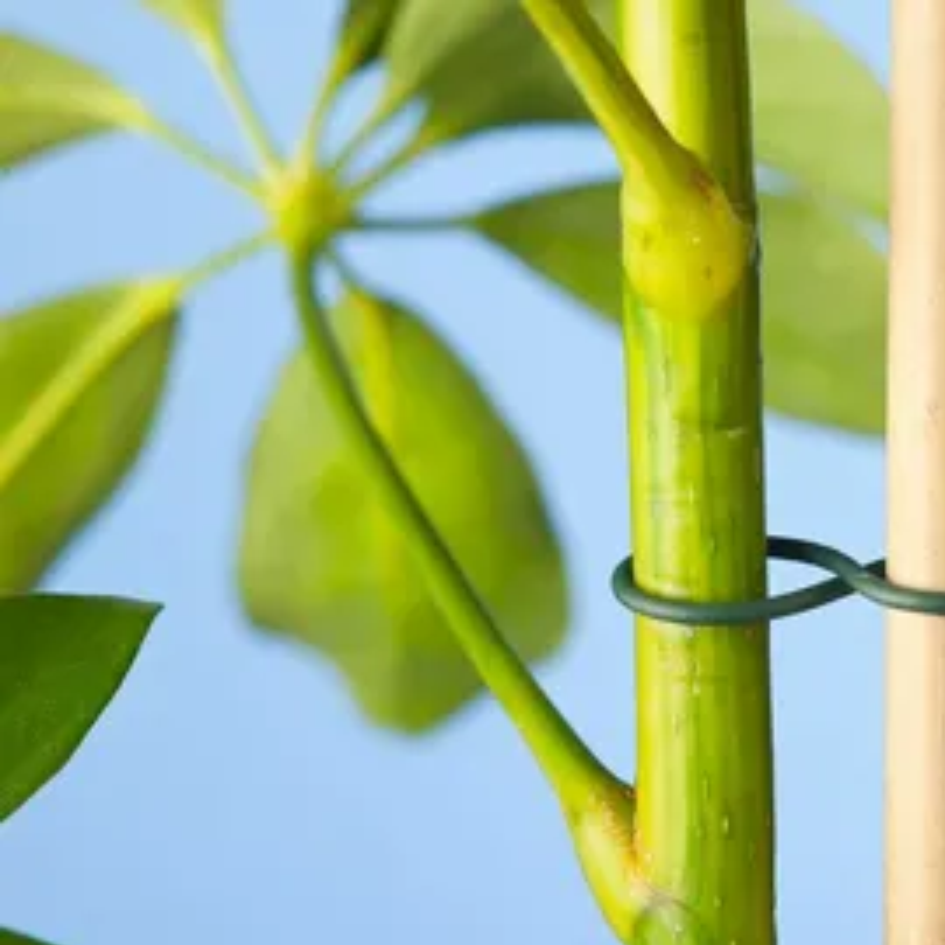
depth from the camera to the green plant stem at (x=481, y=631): 0.33 m
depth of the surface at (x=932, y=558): 0.30 m
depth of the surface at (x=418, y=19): 0.46 m
